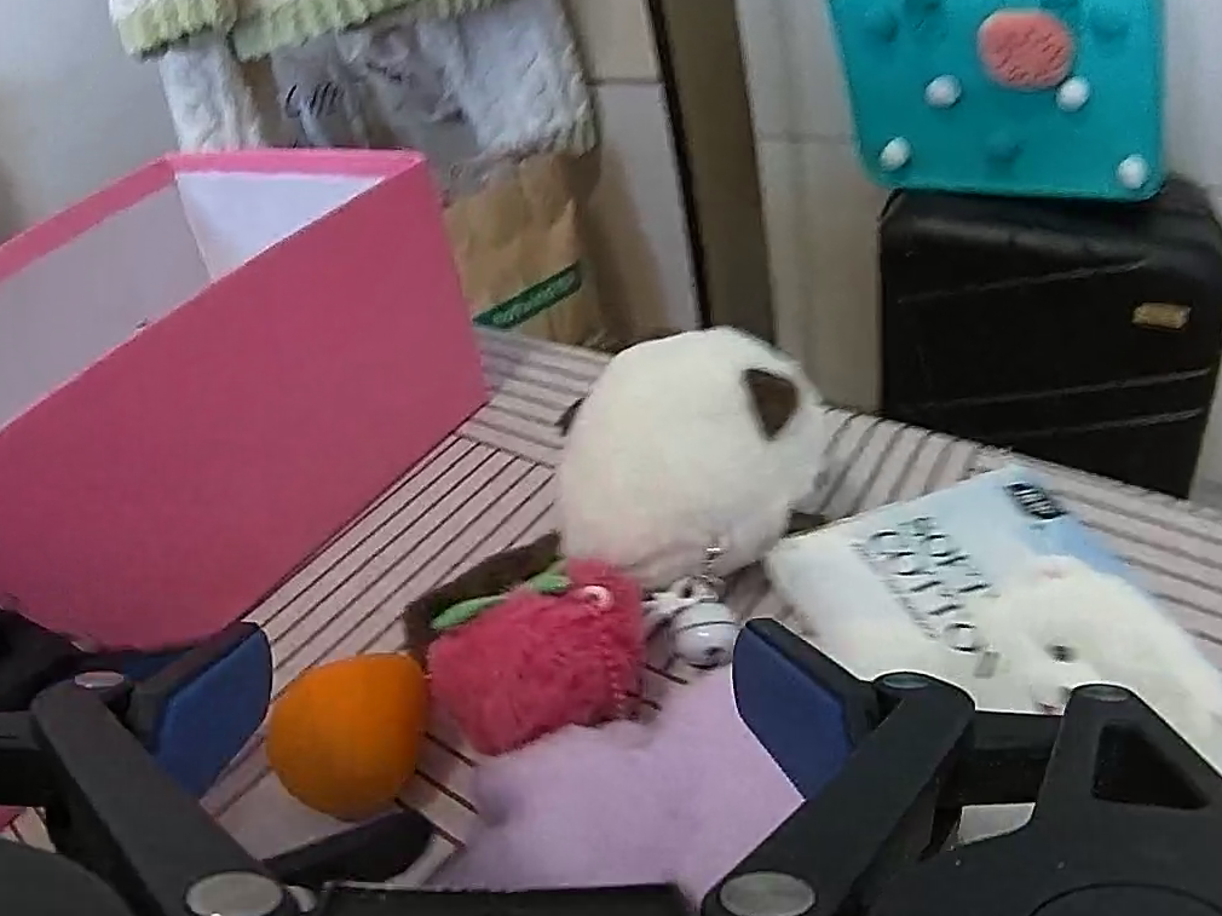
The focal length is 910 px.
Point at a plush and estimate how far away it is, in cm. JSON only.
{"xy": [695, 449], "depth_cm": 23.6}
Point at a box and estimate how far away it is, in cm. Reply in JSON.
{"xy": [110, 432], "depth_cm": 25.0}
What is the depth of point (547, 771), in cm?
19.4
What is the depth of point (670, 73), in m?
0.804
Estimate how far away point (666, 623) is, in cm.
25.8
